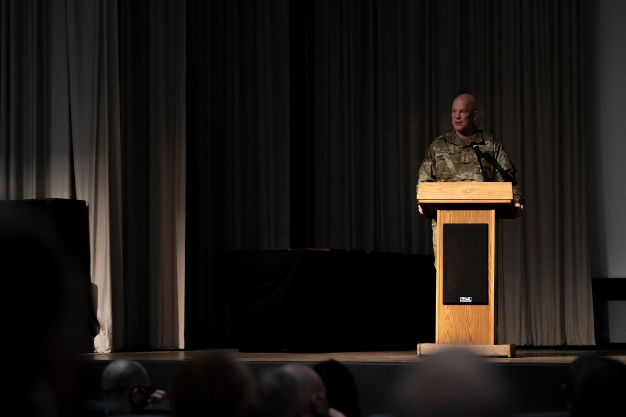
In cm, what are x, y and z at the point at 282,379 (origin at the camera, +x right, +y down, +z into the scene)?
(-6, 33, 304)

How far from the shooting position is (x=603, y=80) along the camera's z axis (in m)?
14.3

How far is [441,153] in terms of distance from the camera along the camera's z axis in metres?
10.1

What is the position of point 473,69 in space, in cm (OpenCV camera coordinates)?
(154, -133, 1498)

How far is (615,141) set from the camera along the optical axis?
14.2m

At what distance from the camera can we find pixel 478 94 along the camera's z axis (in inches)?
588

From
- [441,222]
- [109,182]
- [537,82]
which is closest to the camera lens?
[441,222]

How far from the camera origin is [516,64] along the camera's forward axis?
1464 centimetres

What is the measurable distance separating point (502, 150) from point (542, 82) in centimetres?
482

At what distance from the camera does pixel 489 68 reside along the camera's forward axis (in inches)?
585

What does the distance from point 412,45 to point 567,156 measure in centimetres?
204

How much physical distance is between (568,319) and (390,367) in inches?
247

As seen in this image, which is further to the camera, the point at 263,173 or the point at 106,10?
the point at 263,173

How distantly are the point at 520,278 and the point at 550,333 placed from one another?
24.3 inches

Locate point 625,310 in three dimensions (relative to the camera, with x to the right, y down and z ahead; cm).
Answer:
(280, 92, 1402)

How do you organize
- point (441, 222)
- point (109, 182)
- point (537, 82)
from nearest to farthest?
point (441, 222)
point (109, 182)
point (537, 82)

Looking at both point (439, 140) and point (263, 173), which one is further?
point (263, 173)

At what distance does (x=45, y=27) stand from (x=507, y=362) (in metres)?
6.27

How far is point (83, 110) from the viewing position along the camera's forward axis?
487 inches

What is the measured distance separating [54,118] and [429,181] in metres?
3.91

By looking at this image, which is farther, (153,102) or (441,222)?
(153,102)

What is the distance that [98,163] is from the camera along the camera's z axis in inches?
485

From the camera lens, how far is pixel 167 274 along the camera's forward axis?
42.6 feet
